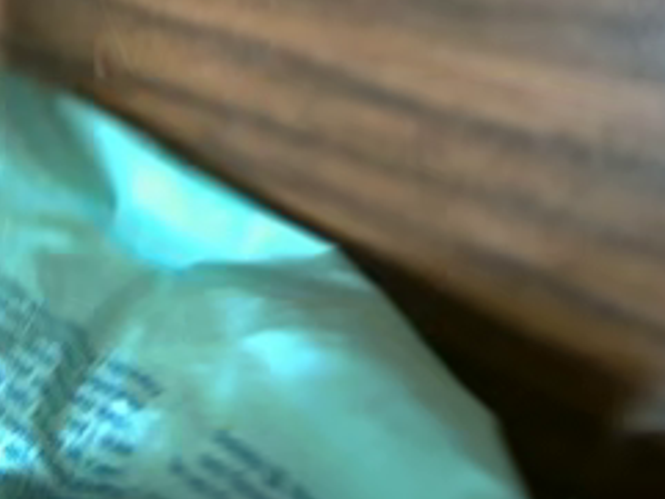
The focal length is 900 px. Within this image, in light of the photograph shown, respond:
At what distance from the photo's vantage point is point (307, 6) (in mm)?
101

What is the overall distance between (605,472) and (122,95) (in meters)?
0.079

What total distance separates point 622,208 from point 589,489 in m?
0.031

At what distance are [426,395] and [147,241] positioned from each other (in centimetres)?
4.6

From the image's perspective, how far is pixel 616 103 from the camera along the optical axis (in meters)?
0.083

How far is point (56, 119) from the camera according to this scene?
0.128 metres

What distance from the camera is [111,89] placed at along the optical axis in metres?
0.126

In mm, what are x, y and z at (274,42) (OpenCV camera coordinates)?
(-7, -25, 106)

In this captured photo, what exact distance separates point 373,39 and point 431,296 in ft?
0.096

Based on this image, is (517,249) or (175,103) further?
(175,103)

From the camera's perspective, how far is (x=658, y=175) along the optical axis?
3.28 inches

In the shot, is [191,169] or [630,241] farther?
[191,169]

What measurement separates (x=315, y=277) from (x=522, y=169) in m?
0.029

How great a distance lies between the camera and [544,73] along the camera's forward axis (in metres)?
0.087

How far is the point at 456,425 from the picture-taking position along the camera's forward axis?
0.312 feet

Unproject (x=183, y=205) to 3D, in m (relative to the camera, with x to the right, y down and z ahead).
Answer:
(-0.020, -0.006, 0.118)

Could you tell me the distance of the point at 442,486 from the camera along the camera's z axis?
3.69 inches

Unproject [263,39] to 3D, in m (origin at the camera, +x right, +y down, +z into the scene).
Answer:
(-0.008, -0.025, 0.106)

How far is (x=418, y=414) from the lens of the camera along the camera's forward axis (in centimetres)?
9.5
